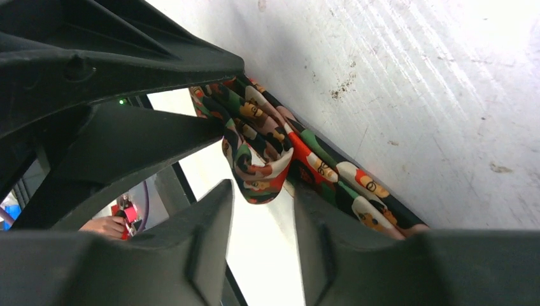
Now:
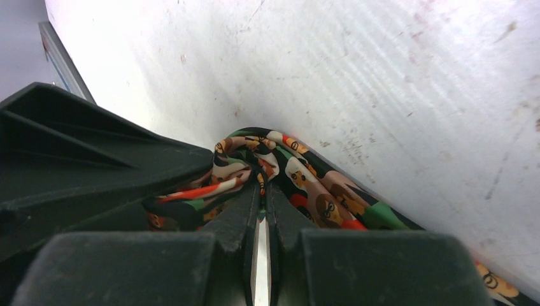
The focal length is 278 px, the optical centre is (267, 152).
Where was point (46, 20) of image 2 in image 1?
out of view
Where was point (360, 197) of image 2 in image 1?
moved
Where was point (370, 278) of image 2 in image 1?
on the gripper
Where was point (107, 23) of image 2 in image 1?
out of view
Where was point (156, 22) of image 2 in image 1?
out of view
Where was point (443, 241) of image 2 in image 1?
on the gripper
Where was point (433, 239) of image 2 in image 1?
on the gripper
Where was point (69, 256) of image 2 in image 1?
on the gripper
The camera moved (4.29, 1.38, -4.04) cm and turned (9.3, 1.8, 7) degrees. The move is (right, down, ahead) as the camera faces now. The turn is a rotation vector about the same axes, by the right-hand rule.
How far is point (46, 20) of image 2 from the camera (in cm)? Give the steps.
In image 1: out of view, so can't triangulate
Estimated depth: about 50.0 cm
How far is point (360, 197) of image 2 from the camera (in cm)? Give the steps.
In image 1: it moved, so can't triangulate
Estimated depth: about 11.2 cm
